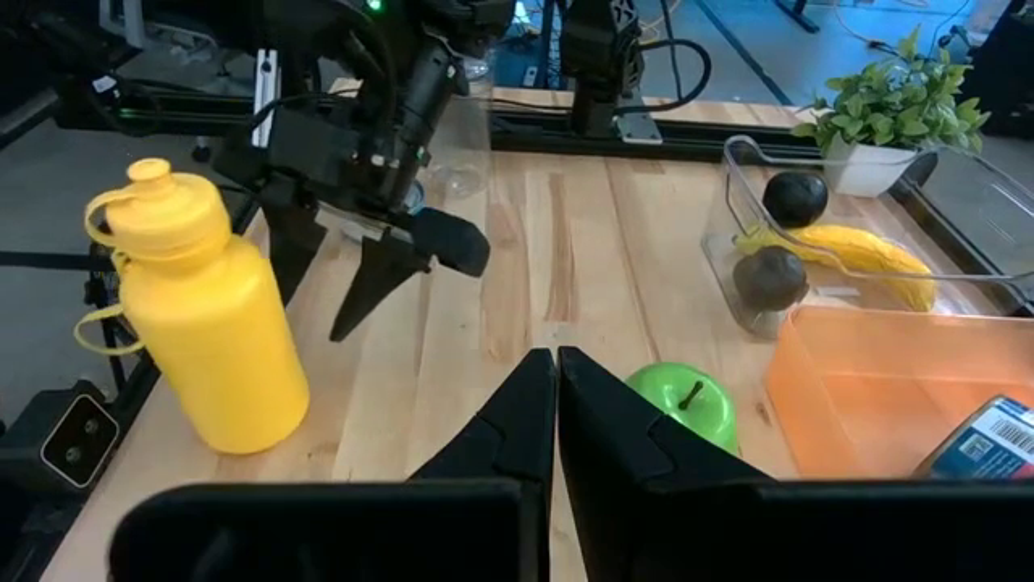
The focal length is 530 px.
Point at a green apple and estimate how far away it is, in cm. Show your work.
Position in the image: (672, 385)
Edges: (643, 367), (736, 425)
Apparent span = √((736 - 643)² + (425 - 367)²) = 110 px
Actual span ≈ 6.3 cm
Distance from the camera = focal length · actual span / apparent span = 530 · 6.3 / 110 = 30.4 cm
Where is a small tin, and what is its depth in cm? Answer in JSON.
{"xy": [986, 451], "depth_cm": 29.7}
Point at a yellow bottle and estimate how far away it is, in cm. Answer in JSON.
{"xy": [199, 296], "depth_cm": 26.0}
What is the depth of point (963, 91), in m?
2.884
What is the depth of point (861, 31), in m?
3.727
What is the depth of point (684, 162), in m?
0.660
